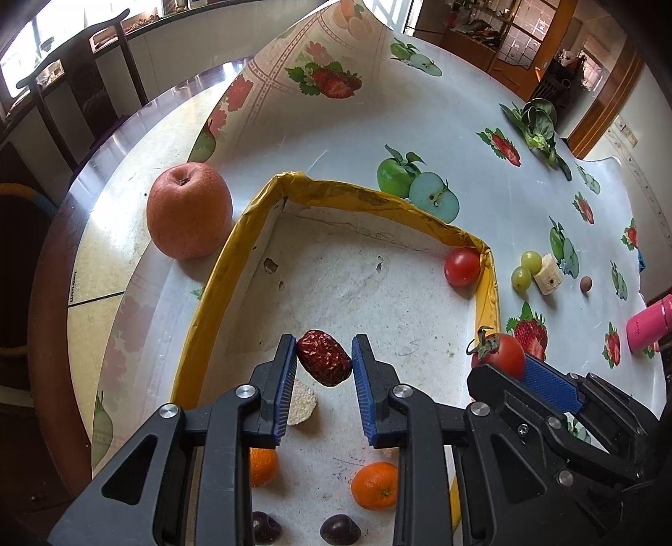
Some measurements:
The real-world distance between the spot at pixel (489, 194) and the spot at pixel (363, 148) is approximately 15.4cm.
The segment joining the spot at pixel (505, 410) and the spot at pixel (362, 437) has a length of 10.7cm.
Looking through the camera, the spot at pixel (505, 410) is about 7.3cm away.
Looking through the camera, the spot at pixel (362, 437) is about 15.1cm away.
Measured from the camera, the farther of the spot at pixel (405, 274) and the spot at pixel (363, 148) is the spot at pixel (363, 148).
